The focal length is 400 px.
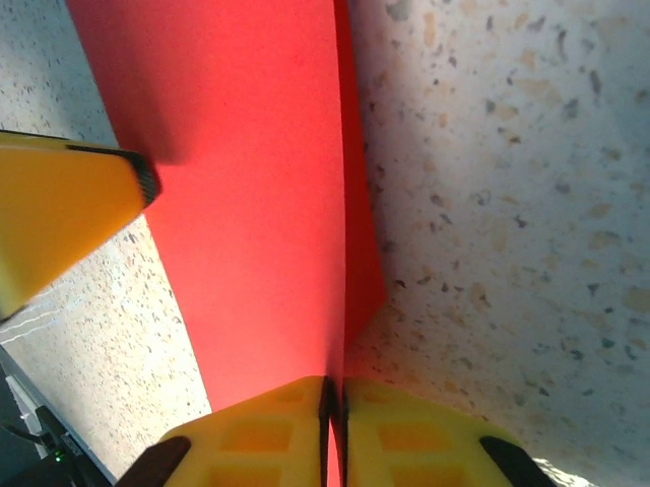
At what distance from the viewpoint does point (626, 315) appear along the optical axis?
6.0cm

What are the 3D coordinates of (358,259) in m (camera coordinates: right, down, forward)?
(0.006, 0.002, 0.082)

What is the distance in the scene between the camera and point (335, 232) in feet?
0.279

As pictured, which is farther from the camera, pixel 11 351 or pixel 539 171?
pixel 11 351

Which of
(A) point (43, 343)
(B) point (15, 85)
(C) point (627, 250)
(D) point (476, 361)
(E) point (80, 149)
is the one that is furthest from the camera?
(A) point (43, 343)

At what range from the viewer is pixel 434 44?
6.4cm

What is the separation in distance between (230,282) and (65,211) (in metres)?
0.046

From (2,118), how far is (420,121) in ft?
0.823

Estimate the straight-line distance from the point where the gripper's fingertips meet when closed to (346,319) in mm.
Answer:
21

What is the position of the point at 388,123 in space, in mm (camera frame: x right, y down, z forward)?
(12, -23, 74)

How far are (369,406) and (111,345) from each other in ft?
0.676

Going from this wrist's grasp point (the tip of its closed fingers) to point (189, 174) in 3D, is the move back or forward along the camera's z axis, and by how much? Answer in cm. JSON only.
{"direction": "forward", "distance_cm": 1.9}

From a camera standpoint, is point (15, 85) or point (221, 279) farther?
point (15, 85)

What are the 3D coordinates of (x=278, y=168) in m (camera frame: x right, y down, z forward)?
(-0.011, -0.018, 0.090)

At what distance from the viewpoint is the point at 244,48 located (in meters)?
0.085

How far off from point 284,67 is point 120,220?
56 mm

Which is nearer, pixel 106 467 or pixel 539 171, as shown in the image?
pixel 539 171

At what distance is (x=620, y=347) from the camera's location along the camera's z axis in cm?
6.2

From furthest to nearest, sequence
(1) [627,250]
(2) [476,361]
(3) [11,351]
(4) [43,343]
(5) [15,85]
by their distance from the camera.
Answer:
(3) [11,351], (4) [43,343], (5) [15,85], (2) [476,361], (1) [627,250]

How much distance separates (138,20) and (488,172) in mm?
101

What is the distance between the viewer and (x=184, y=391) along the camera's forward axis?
18.1 cm

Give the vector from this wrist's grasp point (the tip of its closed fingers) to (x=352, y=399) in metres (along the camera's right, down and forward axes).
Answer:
(0.004, -0.006, -0.017)

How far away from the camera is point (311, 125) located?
0.081 metres

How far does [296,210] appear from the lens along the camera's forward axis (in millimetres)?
91

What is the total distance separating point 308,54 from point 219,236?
5.7 cm

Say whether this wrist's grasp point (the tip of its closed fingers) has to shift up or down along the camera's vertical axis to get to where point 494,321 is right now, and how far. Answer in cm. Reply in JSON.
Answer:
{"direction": "up", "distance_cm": 2.1}

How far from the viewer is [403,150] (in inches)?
2.92
